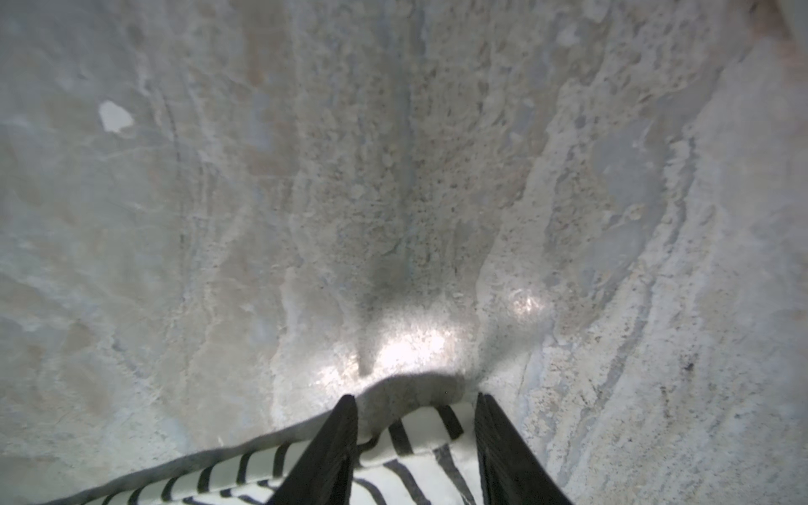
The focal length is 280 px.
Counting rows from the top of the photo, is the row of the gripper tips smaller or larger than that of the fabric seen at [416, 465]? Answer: The row number is smaller for the gripper tips.
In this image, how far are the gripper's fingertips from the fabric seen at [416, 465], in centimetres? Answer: Distance is 2.5cm.
